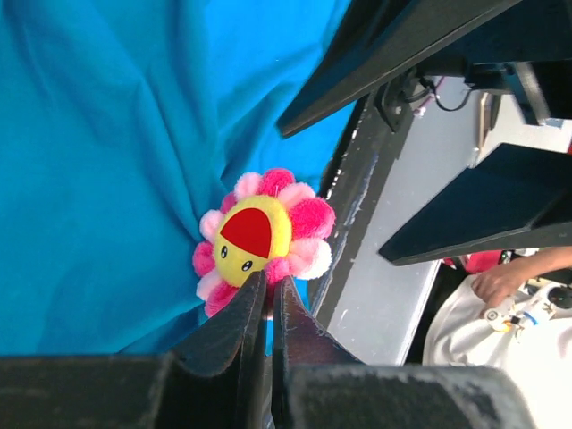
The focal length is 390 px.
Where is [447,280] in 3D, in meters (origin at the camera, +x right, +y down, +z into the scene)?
(0.421, 0.171, 0.997)

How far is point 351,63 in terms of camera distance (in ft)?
0.384

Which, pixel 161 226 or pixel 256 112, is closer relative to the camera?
pixel 161 226

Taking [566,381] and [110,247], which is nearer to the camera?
[110,247]

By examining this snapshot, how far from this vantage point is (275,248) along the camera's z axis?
0.479ft

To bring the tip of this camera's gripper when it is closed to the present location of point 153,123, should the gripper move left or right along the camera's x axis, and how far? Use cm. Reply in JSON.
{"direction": "left", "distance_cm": 6.4}

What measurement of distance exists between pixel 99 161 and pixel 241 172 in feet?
0.330

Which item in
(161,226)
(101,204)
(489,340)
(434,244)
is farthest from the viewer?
(489,340)

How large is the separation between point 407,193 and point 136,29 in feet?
1.504

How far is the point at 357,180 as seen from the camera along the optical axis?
0.427m

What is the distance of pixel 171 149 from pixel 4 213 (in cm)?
8.4

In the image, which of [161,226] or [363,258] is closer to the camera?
[161,226]

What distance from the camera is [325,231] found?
5.87 inches

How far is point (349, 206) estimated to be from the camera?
427 millimetres

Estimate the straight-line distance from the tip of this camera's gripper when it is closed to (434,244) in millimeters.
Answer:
66

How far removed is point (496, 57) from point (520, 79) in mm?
17

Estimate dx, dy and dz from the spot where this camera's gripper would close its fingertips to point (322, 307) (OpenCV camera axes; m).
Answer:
(0.046, 0.079, 0.284)

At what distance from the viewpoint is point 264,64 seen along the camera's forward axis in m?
0.266

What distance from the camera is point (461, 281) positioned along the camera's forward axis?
0.991 meters

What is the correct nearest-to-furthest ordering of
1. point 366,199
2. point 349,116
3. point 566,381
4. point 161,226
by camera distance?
point 161,226 < point 349,116 < point 366,199 < point 566,381

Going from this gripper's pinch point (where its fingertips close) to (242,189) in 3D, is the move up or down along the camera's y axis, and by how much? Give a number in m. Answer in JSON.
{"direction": "up", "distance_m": 0.036}

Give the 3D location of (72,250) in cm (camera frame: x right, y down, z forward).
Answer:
(-10.4, 1.8, 18.8)

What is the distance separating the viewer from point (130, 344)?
229 mm

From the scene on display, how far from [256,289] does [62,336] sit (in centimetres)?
13.0

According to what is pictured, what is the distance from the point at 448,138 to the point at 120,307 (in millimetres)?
612

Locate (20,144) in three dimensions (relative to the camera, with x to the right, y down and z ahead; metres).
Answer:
(-0.111, -0.029, 0.161)

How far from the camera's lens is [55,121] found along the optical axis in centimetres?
16.9
